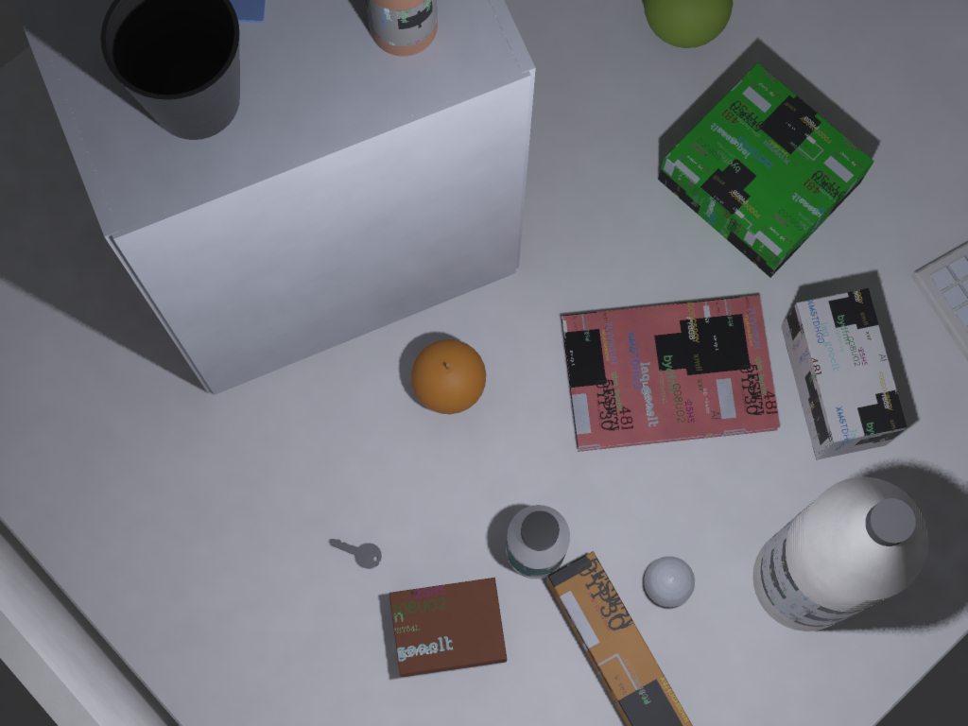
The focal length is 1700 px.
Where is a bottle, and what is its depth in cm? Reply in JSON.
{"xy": [537, 542], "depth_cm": 132.8}
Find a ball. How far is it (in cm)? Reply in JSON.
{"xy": [669, 581], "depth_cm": 138.8}
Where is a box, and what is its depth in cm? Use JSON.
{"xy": [447, 627], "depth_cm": 139.1}
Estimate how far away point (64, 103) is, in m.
1.079
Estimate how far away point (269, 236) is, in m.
1.165
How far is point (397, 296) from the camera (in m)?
1.416
